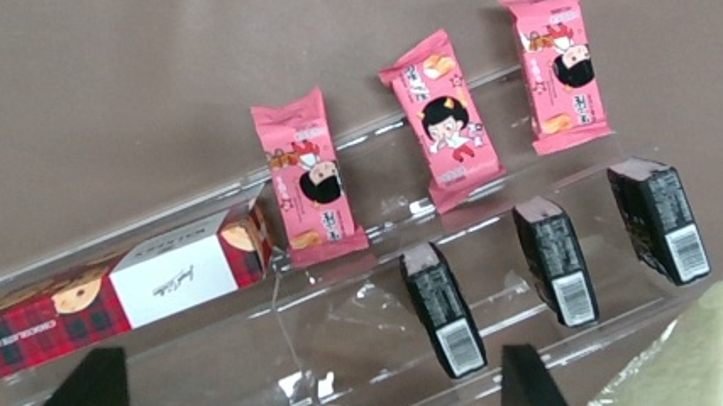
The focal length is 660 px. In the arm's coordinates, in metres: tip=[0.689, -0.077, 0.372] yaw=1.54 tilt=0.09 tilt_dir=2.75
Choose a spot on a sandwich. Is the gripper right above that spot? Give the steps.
Sandwich: pixel (705, 389)
Spot straight below the gripper: (337, 184)
Error right in the image ~ 0.191 m
Error up in the image ~ -0.095 m
Image right, in the arm's axes = (cos(yaw), sin(yaw)) = (cos(1.54), sin(1.54)) = (0.031, 1.000)
Image up, in the arm's axes = (-sin(yaw), cos(yaw)) = (-1.000, 0.031)
Move = error right * image right + error up * image up = 0.191 * (0.031, 1.000) + (-0.095) * (-1.000, 0.031) = (0.101, 0.188) m
Goal = tip + move = (0.689, -0.077) + (0.101, 0.188) = (0.790, 0.111) m
Distance to move = sqrt(0.101**2 + 0.188**2) = 0.213 m
Lined up (within 0.02 m)? 0.213 >= 0.02, so no
